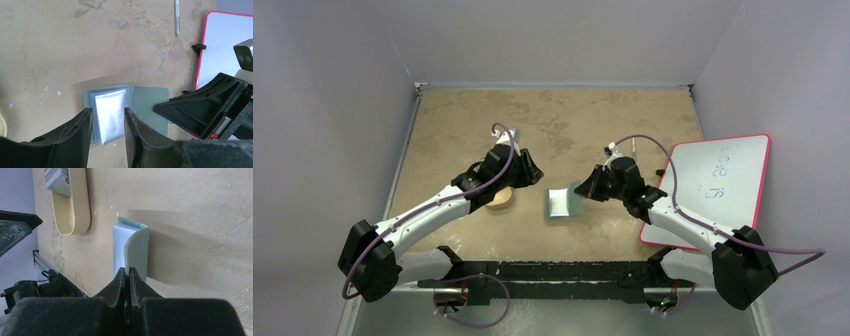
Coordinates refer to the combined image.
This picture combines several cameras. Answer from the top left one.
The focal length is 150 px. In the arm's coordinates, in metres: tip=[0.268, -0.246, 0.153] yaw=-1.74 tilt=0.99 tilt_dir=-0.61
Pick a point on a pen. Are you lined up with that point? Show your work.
Pen: pixel (176, 15)
Going straight down, the gripper lands at: (67, 100)
Gap right in the picture ≈ 0.302 m
Gap up in the picture ≈ 0.232 m
Picture right, in the arm's axes = (cos(yaw), sin(yaw)) = (cos(-1.74), sin(-1.74)) = (-0.168, -0.986)
Picture up, in the arm's axes = (-sin(yaw), cos(yaw)) = (0.986, -0.168)
Move = gap right · picture right + gap up · picture up = 0.302 · (-0.168, -0.986) + 0.232 · (0.986, -0.168) = (0.178, -0.337) m
Target = tip + move = (0.268, -0.246) + (0.178, -0.337) = (0.446, -0.583) m
Distance to move = √(0.178² + (-0.337)²) = 0.381 m
Lined up (within 0.02 m)? 0.381 ≥ 0.02, so no
